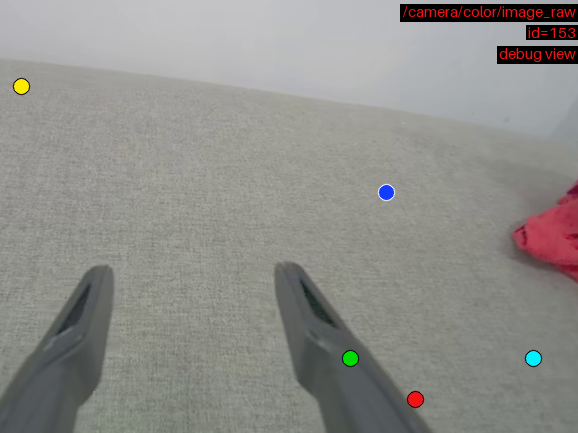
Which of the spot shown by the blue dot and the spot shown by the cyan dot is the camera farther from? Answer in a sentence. Of the two, the spot shown by the blue dot and the spot shown by the cyan dot, the farther is the spot shown by the blue dot.
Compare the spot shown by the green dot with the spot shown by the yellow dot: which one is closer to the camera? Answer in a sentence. The nearer to the camera, of the spot shown by the green dot and the spot shown by the yellow dot, is the spot shown by the green dot.
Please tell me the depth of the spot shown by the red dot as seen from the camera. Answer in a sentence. The estimated depth of the spot shown by the red dot from the camera is 193 mm.
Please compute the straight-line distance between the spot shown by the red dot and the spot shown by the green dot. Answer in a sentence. The spot shown by the red dot and the spot shown by the green dot are 135 mm apart.
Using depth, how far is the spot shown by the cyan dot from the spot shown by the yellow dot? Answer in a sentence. distance from the spot shown by the cyan dot to the spot shown by the yellow dot is roughly 378 mm
